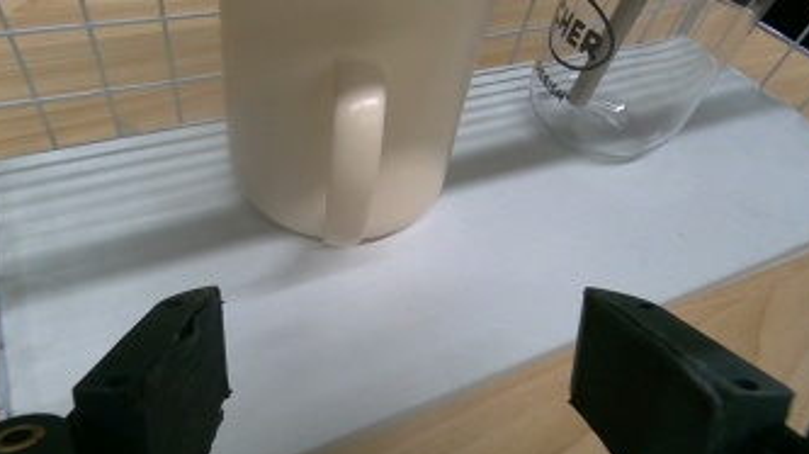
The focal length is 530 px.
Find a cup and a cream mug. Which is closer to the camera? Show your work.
Cup: pixel (635, 54), depth ≈ 19.9 cm
Cream mug: pixel (348, 69), depth ≈ 13.5 cm
Comparison: 13.5 < 19.9
Closer: cream mug
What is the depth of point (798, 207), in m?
0.24
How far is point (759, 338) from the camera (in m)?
0.21
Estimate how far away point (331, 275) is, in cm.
18.8
